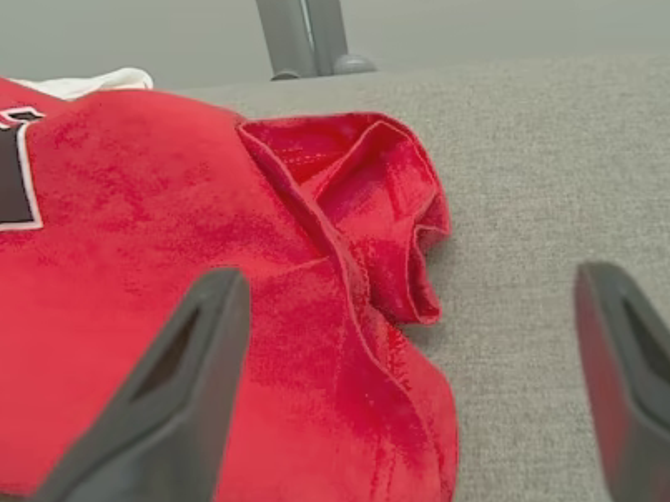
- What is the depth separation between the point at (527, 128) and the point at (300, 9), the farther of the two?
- about 38.4 cm
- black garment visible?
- nope
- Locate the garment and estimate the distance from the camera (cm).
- (68, 293), 27.6 cm
